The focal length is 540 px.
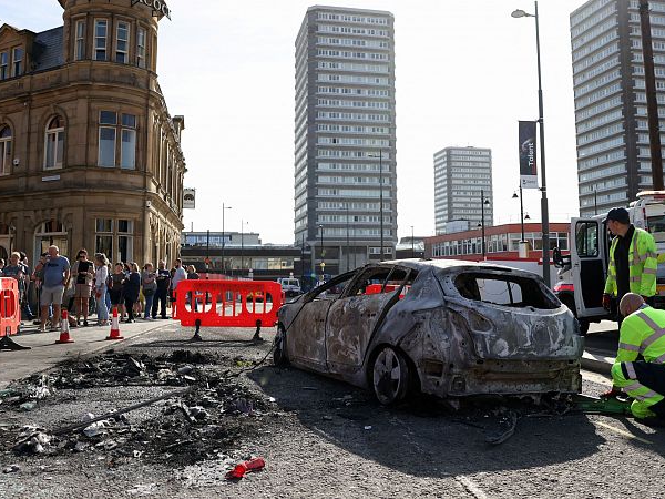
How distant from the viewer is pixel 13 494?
9.82 feet

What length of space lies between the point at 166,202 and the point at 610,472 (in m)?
29.3

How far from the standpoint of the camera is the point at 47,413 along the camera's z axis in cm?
473

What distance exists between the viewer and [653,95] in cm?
1675

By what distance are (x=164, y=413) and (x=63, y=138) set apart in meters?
22.4

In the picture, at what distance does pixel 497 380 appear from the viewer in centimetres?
451

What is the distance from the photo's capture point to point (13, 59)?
84.6 feet

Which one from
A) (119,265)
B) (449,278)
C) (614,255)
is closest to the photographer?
(449,278)

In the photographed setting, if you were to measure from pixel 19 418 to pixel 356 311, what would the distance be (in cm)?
313

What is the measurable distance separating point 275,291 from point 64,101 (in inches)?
683

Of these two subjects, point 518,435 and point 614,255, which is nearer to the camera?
point 518,435

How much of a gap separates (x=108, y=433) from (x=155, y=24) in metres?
24.9

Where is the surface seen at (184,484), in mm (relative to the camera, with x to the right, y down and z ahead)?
(-843, 1338, 3110)

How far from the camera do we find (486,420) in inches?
180

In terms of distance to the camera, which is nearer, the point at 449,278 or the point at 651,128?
the point at 449,278

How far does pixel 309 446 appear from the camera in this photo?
387 cm

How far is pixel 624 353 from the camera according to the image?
473 centimetres

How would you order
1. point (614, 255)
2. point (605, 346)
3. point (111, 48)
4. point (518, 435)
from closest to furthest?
point (518, 435) < point (614, 255) < point (605, 346) < point (111, 48)

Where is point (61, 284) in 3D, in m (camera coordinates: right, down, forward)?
(-5.92, 0.77, 11.98)

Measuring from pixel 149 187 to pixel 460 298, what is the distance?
72.2ft

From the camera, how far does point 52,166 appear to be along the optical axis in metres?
23.9

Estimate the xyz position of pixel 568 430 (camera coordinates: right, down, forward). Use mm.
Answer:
(1886, 1451, 4297)

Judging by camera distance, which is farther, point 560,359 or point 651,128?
point 651,128
